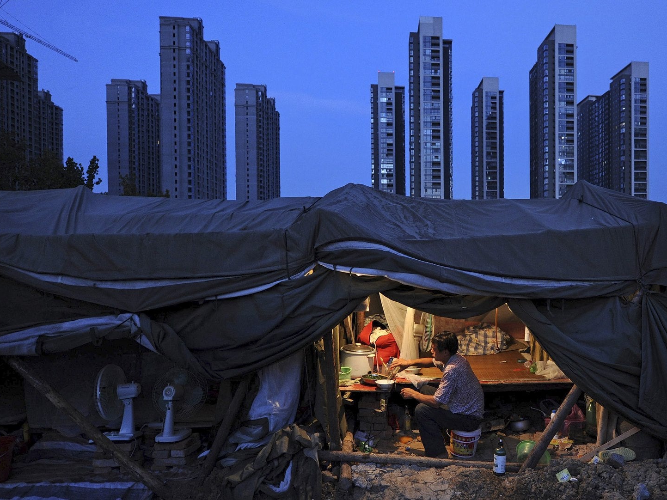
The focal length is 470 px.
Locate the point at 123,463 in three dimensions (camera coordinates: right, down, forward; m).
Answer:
(-2.19, 2.23, 4.92)

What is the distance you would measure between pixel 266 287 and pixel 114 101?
131 feet

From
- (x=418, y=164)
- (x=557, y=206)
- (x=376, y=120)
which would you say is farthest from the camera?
(x=376, y=120)

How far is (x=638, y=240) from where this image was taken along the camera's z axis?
16.0 ft

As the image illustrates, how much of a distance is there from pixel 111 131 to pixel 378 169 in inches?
879

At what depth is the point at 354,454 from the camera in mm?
5067

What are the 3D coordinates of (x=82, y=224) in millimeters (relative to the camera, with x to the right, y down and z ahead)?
(-3047, -306, 5735)

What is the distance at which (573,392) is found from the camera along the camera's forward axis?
4.93 metres

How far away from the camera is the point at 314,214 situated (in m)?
4.65

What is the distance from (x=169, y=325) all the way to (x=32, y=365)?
212 cm

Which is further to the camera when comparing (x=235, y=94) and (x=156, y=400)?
(x=235, y=94)

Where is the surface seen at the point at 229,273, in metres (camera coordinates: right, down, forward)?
(-1.05, 0.24, 4.74)

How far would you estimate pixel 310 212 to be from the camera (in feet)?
15.5

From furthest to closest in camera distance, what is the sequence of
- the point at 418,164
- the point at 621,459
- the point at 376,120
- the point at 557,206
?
the point at 376,120, the point at 418,164, the point at 557,206, the point at 621,459

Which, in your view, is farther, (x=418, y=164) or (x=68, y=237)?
(x=418, y=164)

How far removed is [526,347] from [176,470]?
5.95m

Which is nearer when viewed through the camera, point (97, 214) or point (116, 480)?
point (116, 480)

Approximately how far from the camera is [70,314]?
508cm

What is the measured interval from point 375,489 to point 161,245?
3.32 metres

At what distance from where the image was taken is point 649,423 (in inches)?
185

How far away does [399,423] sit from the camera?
6.58 m

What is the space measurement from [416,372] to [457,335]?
1947mm

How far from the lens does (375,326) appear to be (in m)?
8.33
